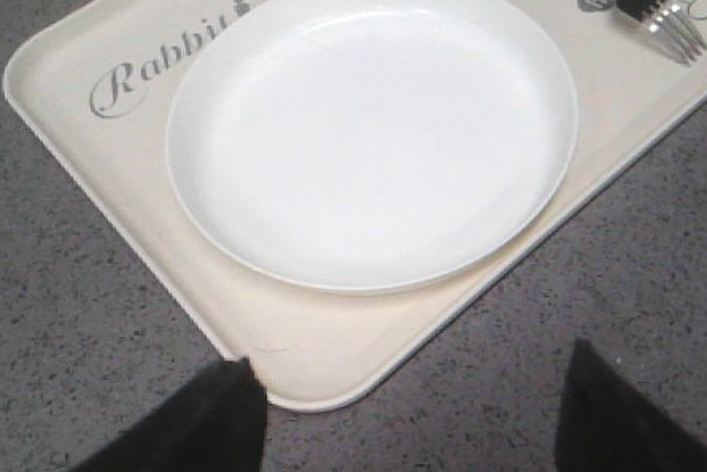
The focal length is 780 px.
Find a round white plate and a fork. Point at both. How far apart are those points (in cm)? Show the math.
Round white plate: at (372, 131), depth ~ 36.5 cm
Fork: at (644, 3), depth ~ 37.8 cm
Offset across the image ~ 14.5 cm
Depth offset = 37.8 - 36.5 = 1.3 cm
Straight-line distance = sqrt(offset across the image**2 + depth offset**2) = sqrt(14.5**2 + 1.3**2) = 14.6 cm
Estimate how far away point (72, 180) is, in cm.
36.9
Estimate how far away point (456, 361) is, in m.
0.30
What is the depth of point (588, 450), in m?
0.11
